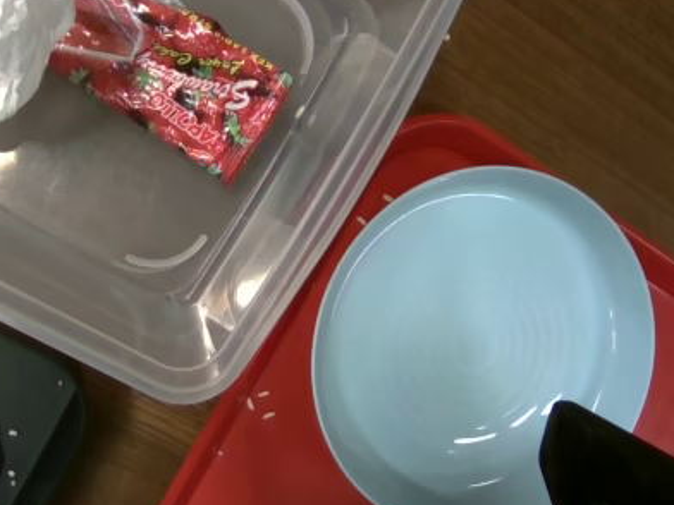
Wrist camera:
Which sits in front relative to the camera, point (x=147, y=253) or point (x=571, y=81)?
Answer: point (x=147, y=253)
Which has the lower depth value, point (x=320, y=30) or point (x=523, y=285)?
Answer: point (x=320, y=30)
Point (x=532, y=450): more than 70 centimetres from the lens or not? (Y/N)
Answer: N
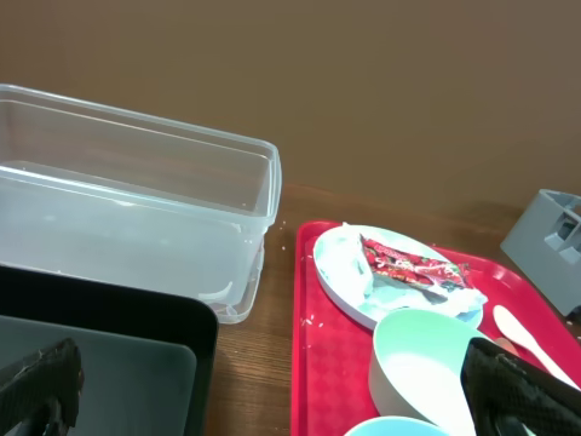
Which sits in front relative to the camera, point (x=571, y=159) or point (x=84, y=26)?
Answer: point (x=84, y=26)
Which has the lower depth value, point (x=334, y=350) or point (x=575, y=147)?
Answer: point (x=334, y=350)
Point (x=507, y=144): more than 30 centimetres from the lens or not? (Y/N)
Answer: Y
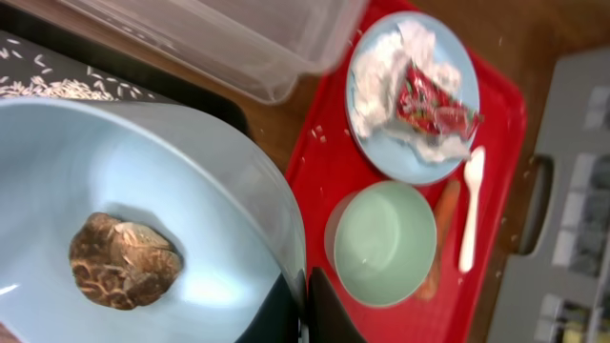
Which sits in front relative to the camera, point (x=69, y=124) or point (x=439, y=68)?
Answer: point (x=69, y=124)
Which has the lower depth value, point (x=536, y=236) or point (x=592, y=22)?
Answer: point (x=536, y=236)
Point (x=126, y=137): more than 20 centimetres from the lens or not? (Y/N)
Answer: N
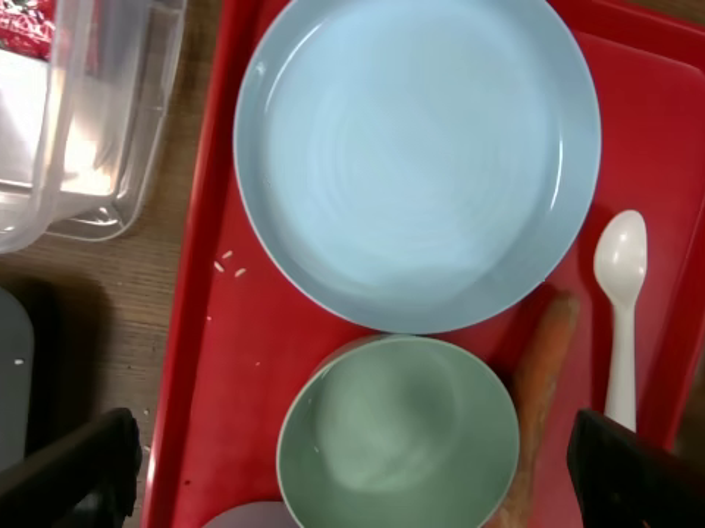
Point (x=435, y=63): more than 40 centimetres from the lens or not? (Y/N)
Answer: N
